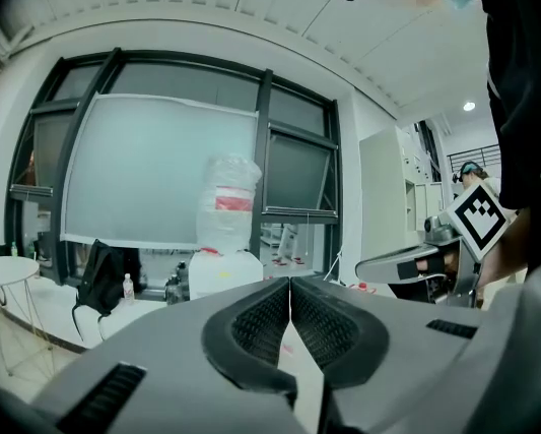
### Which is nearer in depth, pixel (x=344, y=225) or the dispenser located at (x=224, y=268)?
the dispenser located at (x=224, y=268)

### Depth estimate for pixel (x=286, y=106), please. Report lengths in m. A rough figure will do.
approx. 1.5 m

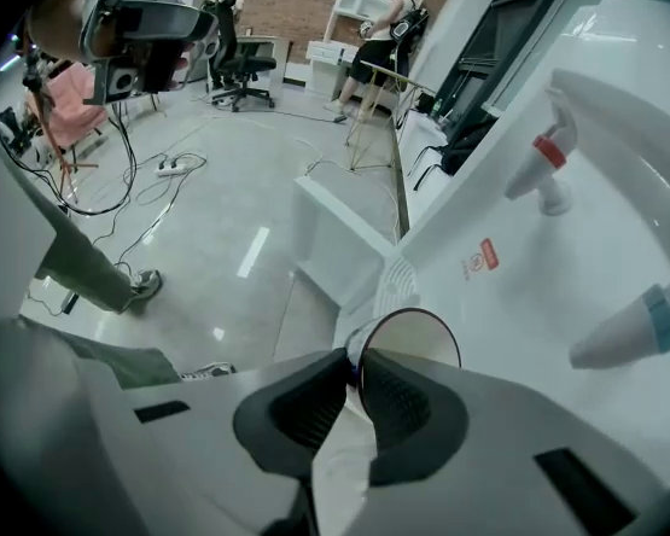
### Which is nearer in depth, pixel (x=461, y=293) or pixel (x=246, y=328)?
pixel (x=461, y=293)

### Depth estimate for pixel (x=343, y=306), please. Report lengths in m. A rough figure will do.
approx. 0.7 m

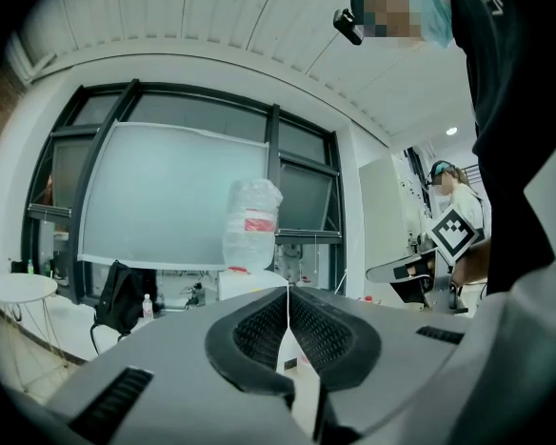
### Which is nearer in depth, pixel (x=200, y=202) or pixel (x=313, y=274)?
pixel (x=200, y=202)

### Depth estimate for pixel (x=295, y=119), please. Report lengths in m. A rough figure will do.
approx. 1.7 m

